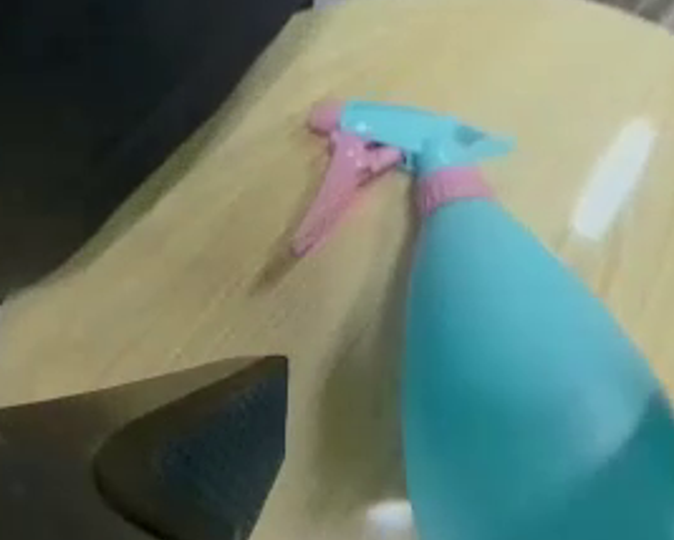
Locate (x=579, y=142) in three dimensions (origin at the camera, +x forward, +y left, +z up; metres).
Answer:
(0.205, -0.156, 0.081)

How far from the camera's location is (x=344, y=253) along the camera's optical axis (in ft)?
0.68

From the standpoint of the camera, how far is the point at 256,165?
0.23 m

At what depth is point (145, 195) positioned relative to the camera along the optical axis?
0.758 feet

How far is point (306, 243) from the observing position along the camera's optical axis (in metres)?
0.21

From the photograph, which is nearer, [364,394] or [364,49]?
[364,394]

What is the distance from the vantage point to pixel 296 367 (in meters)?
0.20

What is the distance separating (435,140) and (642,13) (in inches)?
72.37

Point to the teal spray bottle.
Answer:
(538, 389)

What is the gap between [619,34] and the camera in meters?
0.21

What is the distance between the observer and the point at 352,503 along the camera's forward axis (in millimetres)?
185

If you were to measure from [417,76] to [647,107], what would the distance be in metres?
0.18

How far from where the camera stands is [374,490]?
184mm

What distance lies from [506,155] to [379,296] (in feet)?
0.38

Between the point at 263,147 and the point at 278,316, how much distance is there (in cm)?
9.8

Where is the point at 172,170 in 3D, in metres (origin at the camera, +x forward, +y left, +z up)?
(0.232, 0.100, 0.055)
